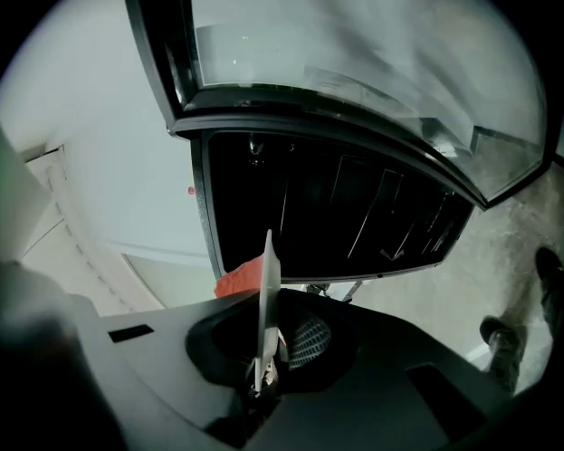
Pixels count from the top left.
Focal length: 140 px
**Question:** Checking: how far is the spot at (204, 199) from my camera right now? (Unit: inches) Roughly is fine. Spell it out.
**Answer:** Nine inches.

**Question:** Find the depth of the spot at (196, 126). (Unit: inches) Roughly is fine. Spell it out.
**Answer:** Five inches.

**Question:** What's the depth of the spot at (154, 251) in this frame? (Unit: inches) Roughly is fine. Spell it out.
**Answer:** Twenty-nine inches.

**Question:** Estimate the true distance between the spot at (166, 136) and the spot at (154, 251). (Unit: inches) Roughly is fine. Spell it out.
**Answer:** Thirty-one inches.

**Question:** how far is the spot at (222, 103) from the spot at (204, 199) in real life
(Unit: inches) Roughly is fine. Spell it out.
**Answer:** Six inches.

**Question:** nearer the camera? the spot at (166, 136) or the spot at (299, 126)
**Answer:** The spot at (299, 126).

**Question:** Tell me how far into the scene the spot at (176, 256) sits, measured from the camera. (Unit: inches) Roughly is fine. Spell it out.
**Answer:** Thirty-one inches.

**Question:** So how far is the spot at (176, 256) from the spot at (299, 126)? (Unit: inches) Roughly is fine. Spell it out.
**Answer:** Forty-one inches.

